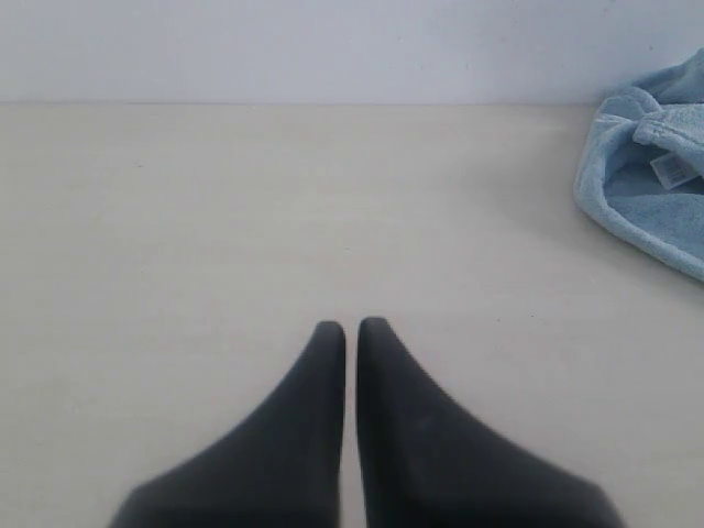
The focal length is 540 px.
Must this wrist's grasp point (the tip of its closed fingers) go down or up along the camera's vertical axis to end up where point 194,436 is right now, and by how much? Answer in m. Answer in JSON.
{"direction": "down", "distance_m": 0.074}

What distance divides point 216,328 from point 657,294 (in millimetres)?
305

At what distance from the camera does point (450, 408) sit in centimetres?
8.0

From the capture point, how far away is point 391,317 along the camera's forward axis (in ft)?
1.198

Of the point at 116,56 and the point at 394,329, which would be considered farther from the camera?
the point at 116,56

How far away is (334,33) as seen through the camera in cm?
61.7

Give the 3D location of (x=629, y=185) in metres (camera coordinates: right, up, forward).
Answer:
(0.241, 0.047, 0.470)

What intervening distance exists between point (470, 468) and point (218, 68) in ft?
2.127

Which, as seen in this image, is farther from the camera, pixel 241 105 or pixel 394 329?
pixel 241 105

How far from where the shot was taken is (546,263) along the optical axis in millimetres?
411

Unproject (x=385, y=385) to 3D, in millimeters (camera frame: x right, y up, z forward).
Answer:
(6, -23, 86)

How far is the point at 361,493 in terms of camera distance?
0.884ft

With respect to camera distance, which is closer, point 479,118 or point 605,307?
point 605,307

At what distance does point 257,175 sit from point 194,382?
250 millimetres

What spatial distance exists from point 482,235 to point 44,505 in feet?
1.106

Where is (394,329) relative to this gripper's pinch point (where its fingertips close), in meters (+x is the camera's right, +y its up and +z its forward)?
(0.027, -0.027, 0.233)

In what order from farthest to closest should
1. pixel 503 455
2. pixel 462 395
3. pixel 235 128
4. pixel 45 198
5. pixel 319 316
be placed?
pixel 235 128, pixel 45 198, pixel 319 316, pixel 462 395, pixel 503 455

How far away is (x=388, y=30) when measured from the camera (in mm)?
615

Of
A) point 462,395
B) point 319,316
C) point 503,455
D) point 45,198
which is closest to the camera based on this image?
point 503,455

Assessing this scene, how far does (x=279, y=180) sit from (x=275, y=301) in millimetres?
170

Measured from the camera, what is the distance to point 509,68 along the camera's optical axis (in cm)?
64.1

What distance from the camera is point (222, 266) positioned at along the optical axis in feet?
1.348

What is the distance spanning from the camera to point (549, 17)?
23.80 inches

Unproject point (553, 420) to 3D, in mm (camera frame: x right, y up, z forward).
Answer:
(112, -100, 301)

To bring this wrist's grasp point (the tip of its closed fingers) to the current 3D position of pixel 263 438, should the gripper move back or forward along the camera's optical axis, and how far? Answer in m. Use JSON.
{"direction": "back", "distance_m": 0.050}

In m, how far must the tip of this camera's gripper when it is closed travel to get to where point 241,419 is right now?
0.204

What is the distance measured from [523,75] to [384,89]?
0.164 m
